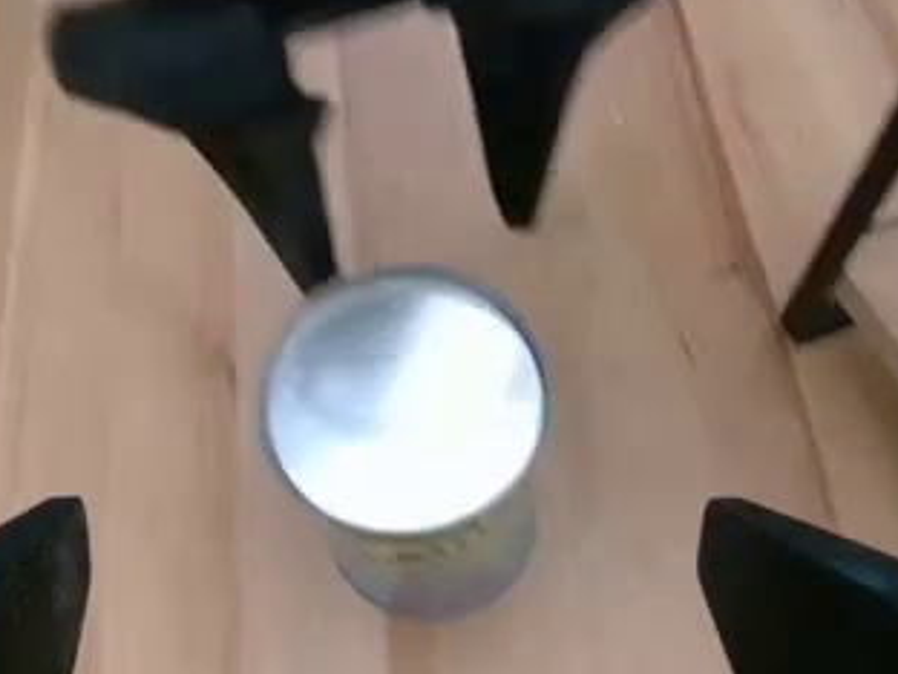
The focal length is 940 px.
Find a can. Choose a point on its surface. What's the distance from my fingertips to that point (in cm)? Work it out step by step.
Where the fingertips would meet: at (408, 529), depth ≈ 10.9 cm
Can: at (407, 375), depth ≈ 21.9 cm
Forward = object depth - fingertip depth = 21.9 - 10.9 = 11.0 cm
Right of the fingertips ≈ 1.0 cm
Down from the fingertips ≈ -1.7 cm
Total distance = sqrt(forward^2 + right^2 + down^2) = sqrt(11.0^2 + 1.0^2 + (-1.7)^2) = 11.2 cm
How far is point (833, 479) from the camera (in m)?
0.28
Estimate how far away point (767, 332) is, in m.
0.31
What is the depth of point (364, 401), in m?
0.22
